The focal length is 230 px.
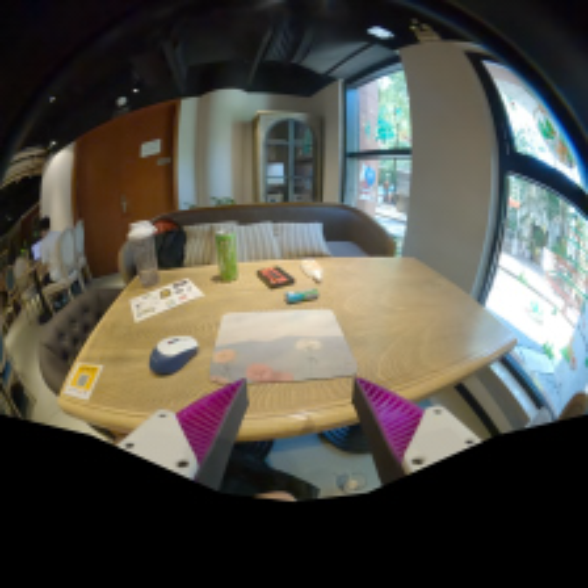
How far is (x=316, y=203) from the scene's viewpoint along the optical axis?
178.7 cm

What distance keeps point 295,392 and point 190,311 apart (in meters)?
0.355

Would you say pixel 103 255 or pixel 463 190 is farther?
pixel 103 255

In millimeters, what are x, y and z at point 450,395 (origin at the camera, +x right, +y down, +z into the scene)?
(1015, 662, 1122)

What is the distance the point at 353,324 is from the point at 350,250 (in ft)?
3.895

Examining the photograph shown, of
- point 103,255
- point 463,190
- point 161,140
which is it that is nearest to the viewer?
point 463,190

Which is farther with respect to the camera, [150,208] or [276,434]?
[150,208]

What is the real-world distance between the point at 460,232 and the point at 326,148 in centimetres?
218.8

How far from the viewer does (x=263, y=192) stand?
8.670 feet

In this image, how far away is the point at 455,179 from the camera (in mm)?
996

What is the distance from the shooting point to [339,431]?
93.2 centimetres

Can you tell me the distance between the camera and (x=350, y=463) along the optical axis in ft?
2.698

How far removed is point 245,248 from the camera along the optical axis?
4.698 feet

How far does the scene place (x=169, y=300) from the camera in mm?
590

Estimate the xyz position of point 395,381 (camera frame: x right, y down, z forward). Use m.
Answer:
(0.177, 0.156, 0.356)

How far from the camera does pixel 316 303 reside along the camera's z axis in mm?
593

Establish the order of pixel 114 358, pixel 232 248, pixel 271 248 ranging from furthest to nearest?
pixel 271 248
pixel 232 248
pixel 114 358

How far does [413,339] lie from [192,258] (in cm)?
137.7

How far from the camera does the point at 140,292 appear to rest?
635 mm

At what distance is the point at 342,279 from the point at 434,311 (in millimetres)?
305

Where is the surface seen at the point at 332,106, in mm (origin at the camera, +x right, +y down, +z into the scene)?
(476, -2370, 2139)

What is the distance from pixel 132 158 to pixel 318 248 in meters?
3.138

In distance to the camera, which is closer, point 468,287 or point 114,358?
point 114,358
